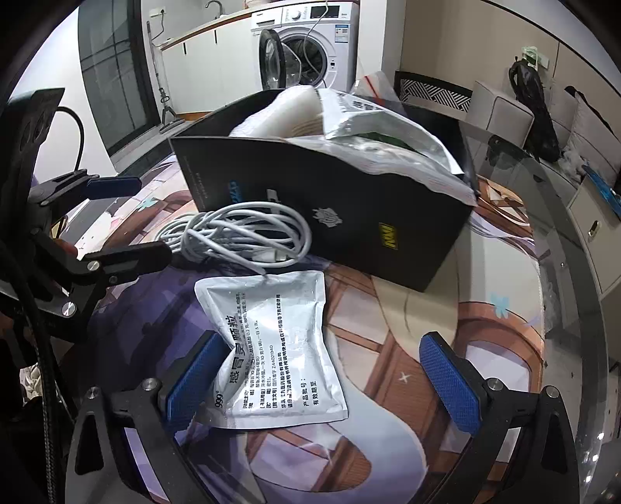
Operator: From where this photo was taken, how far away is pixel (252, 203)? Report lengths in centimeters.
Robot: Roughly 11.8cm.
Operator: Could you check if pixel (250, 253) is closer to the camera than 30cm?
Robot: yes
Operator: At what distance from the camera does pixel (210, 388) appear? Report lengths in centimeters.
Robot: I'd say 9.4cm.
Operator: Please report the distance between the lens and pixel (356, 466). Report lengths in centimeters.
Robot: Looks like 8.0cm.
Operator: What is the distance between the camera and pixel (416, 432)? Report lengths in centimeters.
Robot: 8.9cm.
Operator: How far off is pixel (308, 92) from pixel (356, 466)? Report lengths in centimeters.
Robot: They're about 22.4cm apart.
